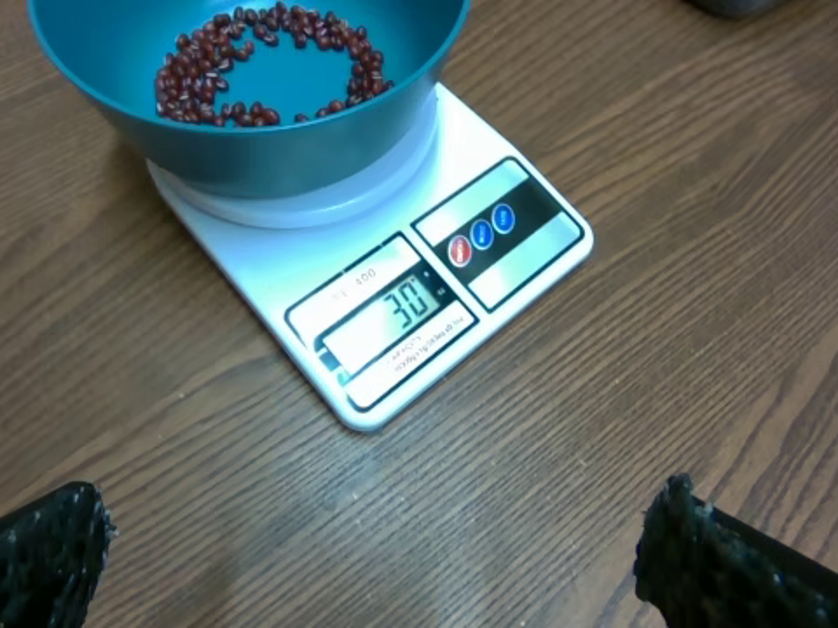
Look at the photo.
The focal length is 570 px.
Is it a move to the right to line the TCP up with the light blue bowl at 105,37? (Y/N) N.
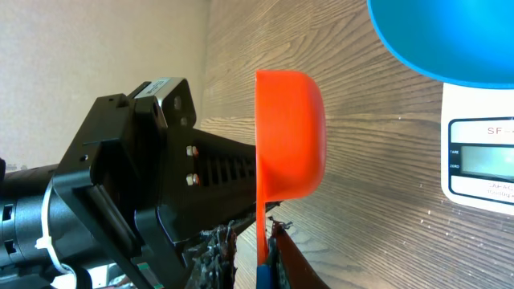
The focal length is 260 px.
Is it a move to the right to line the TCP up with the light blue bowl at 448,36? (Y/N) Y.
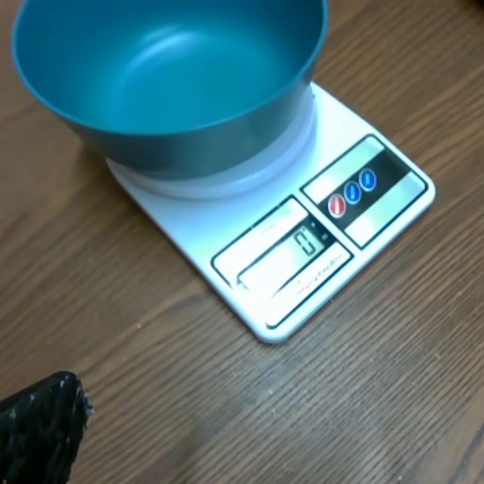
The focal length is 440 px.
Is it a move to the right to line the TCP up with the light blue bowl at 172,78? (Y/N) N.
